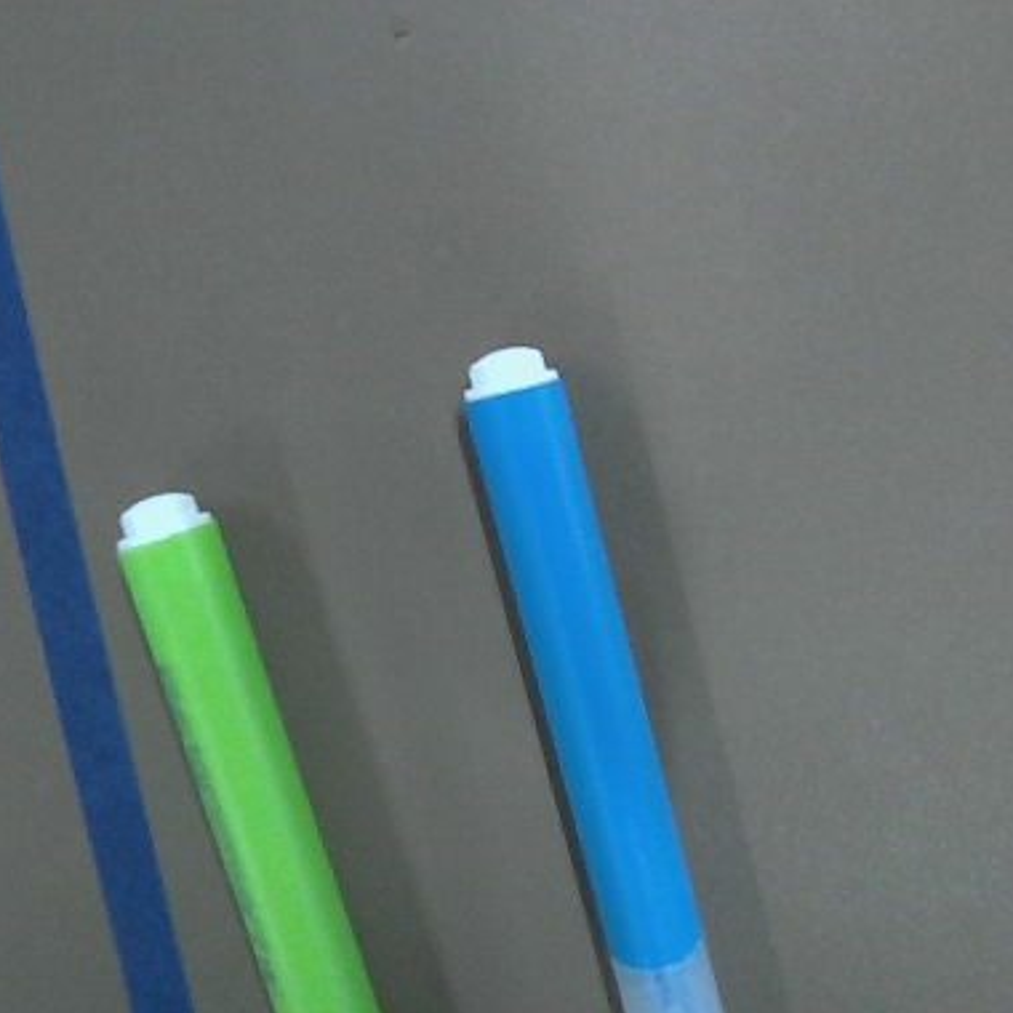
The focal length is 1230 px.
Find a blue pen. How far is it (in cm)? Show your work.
Location: (515, 401)
Edge pixels: (546, 722), (642, 697)
Apparent span = sqrt((642 - 546)^2 + (722 - 697)^2) = 99 px
Real span: about 1.6 cm
Depth = focal length * real span / apparent span = 1230 * 1.6 / 99 = 19.9 cm
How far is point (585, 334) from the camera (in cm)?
20.5
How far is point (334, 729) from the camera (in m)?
0.206
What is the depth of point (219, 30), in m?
0.203
